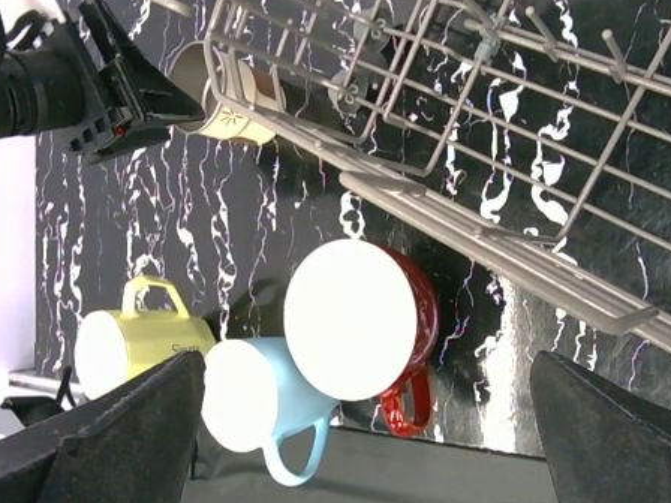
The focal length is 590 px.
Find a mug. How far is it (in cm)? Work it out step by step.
Pixel: (258, 400)
Endpoints: (214, 347), (317, 468)
Apparent span = sqrt((317 - 214)^2 + (468 - 347)^2) = 159 px
Real span ≈ 12.1 cm
Depth = focal length * real span / apparent span = 590 * 12.1 / 159 = 44.9 cm
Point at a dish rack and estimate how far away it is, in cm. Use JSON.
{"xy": [372, 78], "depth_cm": 48.4}
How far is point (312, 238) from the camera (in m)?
0.527
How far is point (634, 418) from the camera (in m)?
0.096
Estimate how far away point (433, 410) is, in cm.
45.9
